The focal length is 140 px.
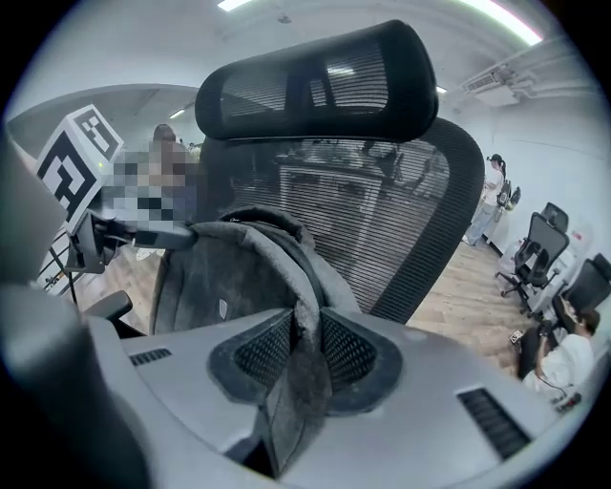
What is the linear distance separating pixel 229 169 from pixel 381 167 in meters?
0.255

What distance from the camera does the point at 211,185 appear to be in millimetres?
271

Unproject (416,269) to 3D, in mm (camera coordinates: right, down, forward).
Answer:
(145, 39, 162)

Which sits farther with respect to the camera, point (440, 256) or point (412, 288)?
point (412, 288)

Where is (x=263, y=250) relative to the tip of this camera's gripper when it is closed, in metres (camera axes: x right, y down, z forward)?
(-0.030, -0.044, 0.011)

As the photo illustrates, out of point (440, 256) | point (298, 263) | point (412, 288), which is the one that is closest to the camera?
point (298, 263)

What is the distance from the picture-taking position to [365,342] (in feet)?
0.204

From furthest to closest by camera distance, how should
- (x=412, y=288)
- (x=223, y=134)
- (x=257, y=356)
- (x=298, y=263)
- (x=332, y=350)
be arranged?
1. (x=223, y=134)
2. (x=412, y=288)
3. (x=298, y=263)
4. (x=332, y=350)
5. (x=257, y=356)

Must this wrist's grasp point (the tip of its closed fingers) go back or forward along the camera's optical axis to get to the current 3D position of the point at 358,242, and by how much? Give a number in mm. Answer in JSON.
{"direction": "forward", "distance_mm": 84}

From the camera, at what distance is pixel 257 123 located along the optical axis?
0.571ft

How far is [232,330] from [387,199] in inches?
7.71

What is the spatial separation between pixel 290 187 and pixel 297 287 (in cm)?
14.9

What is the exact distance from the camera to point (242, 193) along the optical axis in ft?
0.791

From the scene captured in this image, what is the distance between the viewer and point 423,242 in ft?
0.512

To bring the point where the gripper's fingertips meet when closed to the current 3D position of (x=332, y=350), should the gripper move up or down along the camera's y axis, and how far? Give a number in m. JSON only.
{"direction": "down", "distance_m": 0.026}

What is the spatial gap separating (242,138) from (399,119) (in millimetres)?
228

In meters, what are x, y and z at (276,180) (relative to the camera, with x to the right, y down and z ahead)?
(-0.047, -0.090, 0.207)

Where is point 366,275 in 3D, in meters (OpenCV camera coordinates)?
(0.085, 0.051, 0.197)

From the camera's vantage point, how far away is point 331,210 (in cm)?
19.1

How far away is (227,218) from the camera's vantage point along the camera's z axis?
167mm

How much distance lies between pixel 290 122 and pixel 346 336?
23.1 centimetres

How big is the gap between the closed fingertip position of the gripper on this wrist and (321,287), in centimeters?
2.4

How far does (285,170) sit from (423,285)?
24.6 centimetres

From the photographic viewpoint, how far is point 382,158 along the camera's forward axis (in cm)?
14.6

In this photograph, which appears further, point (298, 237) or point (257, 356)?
point (298, 237)

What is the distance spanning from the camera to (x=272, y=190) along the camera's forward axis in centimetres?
21.5

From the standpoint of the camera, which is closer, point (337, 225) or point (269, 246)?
point (269, 246)
